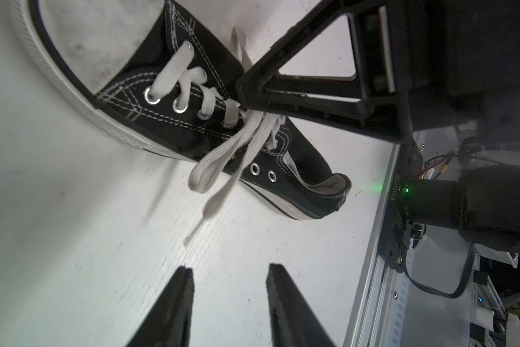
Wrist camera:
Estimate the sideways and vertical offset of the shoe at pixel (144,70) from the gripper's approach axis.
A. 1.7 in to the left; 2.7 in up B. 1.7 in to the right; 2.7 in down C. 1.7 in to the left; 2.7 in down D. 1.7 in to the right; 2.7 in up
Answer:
A
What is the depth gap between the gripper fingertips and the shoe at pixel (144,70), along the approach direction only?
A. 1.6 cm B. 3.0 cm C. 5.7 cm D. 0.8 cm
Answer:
C
